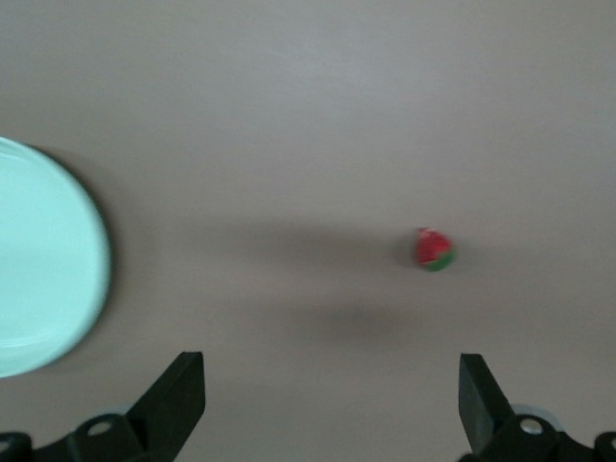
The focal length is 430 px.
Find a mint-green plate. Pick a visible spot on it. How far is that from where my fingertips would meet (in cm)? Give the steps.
Where the fingertips would meet: pixel (332, 362), depth ≈ 16.4 cm
Mint-green plate: pixel (56, 262), depth ≈ 35.6 cm
Ahead = object depth - fingertip depth = 35.6 - 16.4 = 19.2 cm
Right of the fingertips ≈ -24.2 cm
Down from the fingertips ≈ -1.0 cm
Distance = sqrt(ahead^2 + right^2 + down^2) = sqrt(19.2^2 + (-24.2)^2 + (-1.0)^2) = 30.9 cm
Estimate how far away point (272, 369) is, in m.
0.381
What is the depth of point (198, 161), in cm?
35.7
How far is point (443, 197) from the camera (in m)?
0.368
